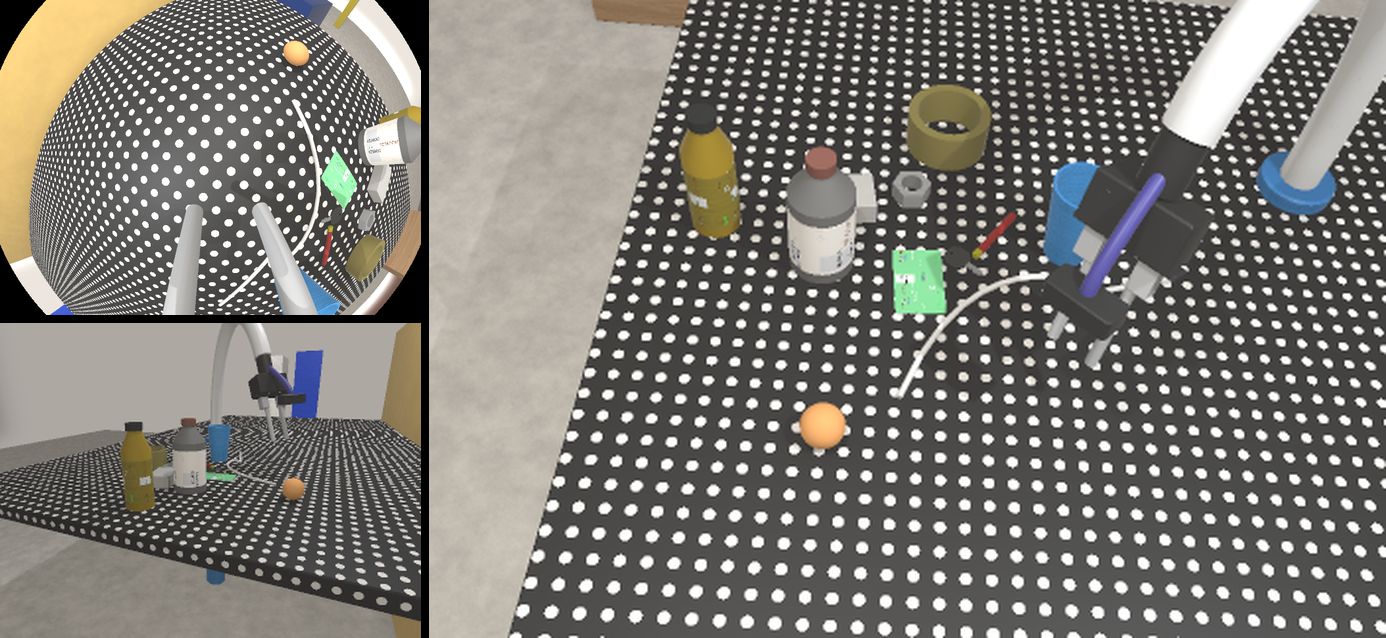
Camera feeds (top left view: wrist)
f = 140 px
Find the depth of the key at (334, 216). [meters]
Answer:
0.146 meters
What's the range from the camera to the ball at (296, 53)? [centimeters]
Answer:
13.8 centimeters
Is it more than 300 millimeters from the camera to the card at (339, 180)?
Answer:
no
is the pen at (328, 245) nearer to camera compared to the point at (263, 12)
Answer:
yes
